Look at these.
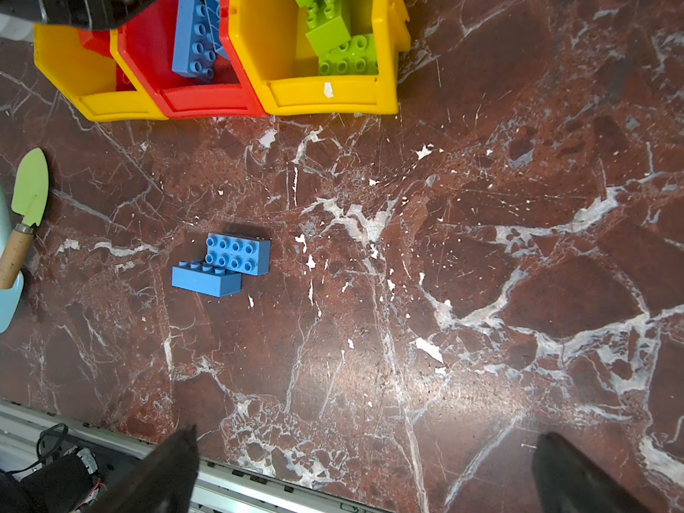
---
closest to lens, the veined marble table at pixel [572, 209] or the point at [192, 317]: The veined marble table at pixel [572, 209].
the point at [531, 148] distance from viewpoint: 25 centimeters.
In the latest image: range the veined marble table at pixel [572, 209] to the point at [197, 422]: 44 centimeters.
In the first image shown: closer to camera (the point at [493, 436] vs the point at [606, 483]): The point at [606, 483].
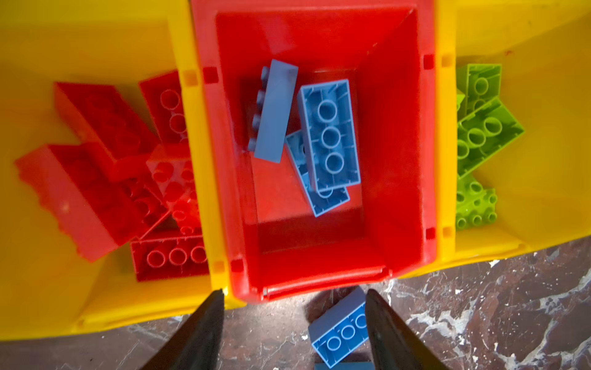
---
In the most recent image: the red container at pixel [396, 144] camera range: 14 centimeters.
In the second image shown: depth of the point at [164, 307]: 15 centimeters.
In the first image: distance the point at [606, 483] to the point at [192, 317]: 41 centimeters.
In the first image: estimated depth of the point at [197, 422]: 42 centimeters.
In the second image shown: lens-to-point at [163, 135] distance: 15 centimeters.
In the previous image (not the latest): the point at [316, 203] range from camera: 33 centimeters.
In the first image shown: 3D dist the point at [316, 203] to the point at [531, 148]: 19 centimeters.
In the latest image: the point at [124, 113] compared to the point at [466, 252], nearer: The point at [124, 113].
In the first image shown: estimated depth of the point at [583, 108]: 24 centimeters.
